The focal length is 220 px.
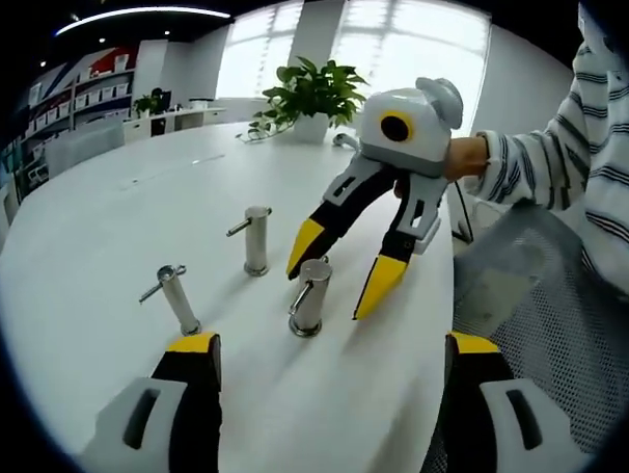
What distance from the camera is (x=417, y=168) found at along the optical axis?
0.163m

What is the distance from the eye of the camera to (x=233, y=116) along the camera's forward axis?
3069 millimetres

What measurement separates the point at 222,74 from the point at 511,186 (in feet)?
14.314

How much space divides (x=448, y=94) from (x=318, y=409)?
246 millimetres

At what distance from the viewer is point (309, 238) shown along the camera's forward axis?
174mm

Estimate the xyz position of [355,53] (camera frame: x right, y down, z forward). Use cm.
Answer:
(42.4, -210.5, 184.6)

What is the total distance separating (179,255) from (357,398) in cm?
22.1

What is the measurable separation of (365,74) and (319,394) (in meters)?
2.695

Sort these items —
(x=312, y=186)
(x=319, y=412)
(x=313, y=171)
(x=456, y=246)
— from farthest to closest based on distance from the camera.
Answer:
(x=456, y=246)
(x=313, y=171)
(x=312, y=186)
(x=319, y=412)

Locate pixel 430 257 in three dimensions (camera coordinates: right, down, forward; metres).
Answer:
(0.169, 0.030, 0.290)

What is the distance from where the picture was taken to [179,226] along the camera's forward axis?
0.252 meters

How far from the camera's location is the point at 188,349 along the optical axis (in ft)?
0.263

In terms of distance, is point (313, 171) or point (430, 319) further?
point (313, 171)

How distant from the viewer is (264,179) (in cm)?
41.8

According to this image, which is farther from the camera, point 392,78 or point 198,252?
point 392,78

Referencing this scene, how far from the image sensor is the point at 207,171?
0.422 meters

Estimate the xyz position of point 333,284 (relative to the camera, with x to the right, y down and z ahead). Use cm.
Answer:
(1.9, 4.8, 21.9)

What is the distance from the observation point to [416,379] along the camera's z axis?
137 mm

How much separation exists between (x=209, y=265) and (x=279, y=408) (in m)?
0.152

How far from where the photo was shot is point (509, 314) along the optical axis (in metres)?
0.165

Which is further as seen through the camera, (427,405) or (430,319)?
(430,319)

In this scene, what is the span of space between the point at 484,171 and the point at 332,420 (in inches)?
11.11

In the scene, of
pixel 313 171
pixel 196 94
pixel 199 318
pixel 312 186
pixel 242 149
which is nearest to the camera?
pixel 199 318
